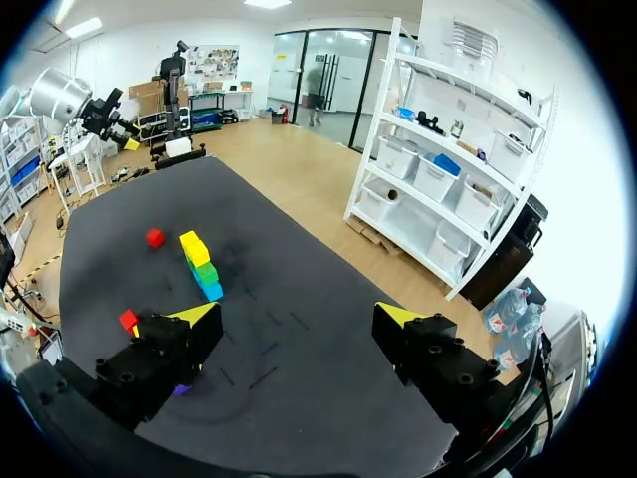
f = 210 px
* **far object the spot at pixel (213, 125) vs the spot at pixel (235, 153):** The spot at pixel (213, 125)
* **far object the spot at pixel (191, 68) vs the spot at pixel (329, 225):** The spot at pixel (191, 68)
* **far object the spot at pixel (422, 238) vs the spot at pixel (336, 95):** The spot at pixel (336, 95)
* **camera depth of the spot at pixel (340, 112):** 3.21 metres
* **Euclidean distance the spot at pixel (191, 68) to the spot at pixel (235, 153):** 2.18 metres
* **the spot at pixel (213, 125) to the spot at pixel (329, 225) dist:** 2.94 metres
